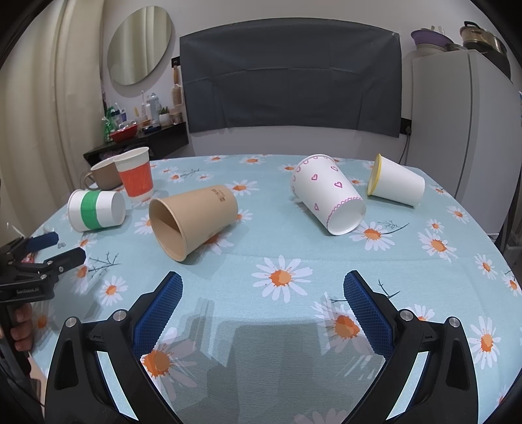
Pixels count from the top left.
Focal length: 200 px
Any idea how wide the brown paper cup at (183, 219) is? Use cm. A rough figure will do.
Roughly 6 cm.
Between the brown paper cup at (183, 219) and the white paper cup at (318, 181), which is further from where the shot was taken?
The white paper cup is further away.
